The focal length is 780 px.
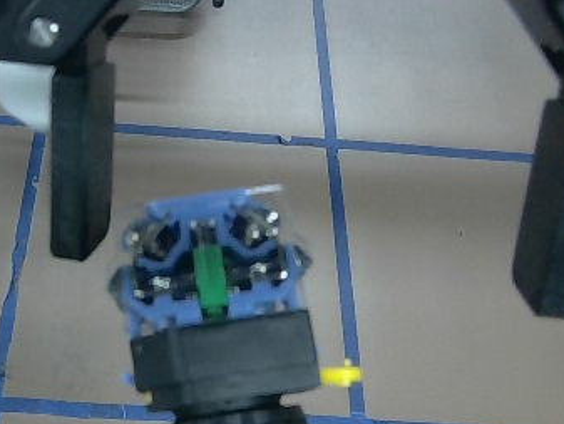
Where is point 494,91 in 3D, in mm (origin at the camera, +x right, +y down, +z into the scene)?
(188, -107, 721)

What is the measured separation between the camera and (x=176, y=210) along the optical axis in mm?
140

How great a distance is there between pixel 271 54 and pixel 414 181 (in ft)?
0.568

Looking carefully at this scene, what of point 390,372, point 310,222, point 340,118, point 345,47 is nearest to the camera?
point 390,372

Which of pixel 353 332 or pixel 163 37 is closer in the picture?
pixel 353 332

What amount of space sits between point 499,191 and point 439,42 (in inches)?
6.69

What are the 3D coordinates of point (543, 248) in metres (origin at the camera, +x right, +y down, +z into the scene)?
(0.050, 0.007, 0.156)

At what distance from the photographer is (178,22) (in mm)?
703

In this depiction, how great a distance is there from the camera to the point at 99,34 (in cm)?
14.2

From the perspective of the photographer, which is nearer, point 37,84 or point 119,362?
point 37,84

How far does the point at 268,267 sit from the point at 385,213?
489mm

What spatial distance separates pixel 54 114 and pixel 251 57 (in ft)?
1.850

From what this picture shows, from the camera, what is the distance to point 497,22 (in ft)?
2.540

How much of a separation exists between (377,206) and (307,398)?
173 millimetres

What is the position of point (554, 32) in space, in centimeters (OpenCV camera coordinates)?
(4.5, -3.0, 13.7)

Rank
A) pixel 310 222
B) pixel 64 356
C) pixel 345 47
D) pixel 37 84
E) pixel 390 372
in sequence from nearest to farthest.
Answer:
pixel 37 84, pixel 64 356, pixel 390 372, pixel 310 222, pixel 345 47

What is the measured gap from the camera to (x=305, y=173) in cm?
63.0

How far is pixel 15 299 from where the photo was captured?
52.2 centimetres

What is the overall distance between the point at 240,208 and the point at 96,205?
0.111ft

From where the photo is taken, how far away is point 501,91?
0.722m

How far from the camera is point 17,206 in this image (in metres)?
0.564

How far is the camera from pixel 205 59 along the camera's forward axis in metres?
0.683

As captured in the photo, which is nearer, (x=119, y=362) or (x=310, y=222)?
(x=119, y=362)
